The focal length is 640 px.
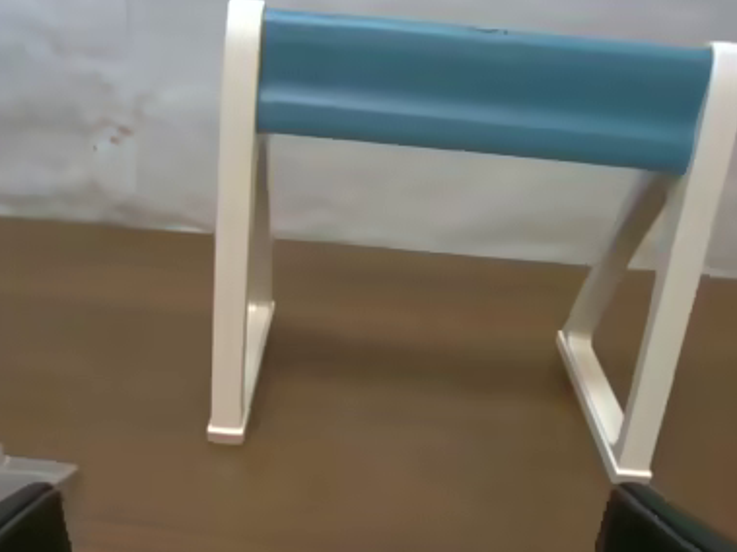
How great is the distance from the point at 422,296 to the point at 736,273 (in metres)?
0.371

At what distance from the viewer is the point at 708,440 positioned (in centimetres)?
49.8

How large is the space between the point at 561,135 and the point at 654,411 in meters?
0.195

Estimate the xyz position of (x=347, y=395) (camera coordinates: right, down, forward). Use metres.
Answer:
(-0.018, 0.094, 0.499)

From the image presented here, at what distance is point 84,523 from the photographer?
1.220ft

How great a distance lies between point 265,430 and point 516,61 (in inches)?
11.62

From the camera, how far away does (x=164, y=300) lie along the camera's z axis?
0.583m

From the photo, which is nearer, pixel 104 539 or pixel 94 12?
pixel 104 539

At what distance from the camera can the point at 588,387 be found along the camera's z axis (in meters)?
0.516

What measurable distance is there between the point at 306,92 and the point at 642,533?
0.333m

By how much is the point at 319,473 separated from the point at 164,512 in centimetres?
10.4

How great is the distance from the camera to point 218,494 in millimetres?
402

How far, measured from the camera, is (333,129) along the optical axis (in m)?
0.383

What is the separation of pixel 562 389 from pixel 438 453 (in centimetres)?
13.9

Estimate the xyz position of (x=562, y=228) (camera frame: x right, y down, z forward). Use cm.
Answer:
(21.3, -5.2, 71.8)

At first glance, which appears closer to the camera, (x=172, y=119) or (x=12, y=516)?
(x=12, y=516)

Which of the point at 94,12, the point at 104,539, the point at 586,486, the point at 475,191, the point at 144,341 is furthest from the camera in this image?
the point at 475,191

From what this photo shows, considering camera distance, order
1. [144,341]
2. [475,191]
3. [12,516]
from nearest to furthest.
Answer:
[12,516] → [144,341] → [475,191]

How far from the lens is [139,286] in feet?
1.959

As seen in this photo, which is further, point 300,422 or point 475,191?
point 475,191

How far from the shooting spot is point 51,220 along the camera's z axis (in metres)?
0.687

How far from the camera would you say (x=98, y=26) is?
604 millimetres

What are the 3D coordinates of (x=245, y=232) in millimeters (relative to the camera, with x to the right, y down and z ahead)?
(-77, -27, 399)
